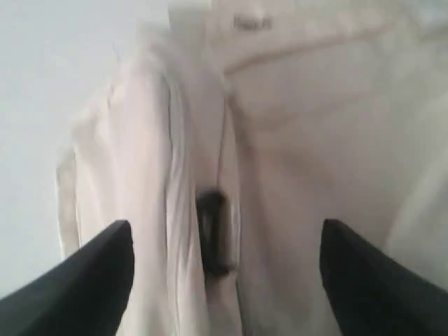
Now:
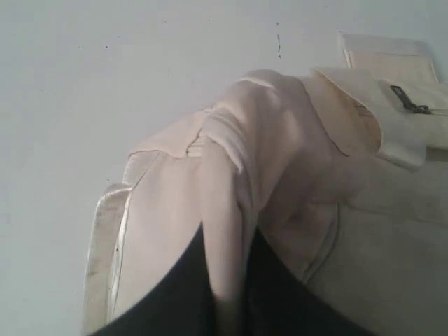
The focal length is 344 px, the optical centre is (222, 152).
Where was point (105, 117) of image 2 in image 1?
out of view
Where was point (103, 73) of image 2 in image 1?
out of view
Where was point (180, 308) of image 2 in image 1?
on the gripper
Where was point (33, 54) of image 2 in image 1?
out of view
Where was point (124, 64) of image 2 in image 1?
out of view
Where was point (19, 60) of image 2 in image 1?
out of view
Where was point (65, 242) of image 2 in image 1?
out of view
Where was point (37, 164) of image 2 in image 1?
out of view
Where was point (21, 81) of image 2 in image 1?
out of view
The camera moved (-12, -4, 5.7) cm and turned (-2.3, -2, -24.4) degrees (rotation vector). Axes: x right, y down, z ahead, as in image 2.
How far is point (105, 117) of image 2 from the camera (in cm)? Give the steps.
Match in image 1: out of view, so can't triangulate
Depth by eye: about 30.4 cm
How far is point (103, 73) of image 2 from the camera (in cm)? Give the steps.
Match in image 1: out of view, so can't triangulate
Depth by eye: about 31.7 cm
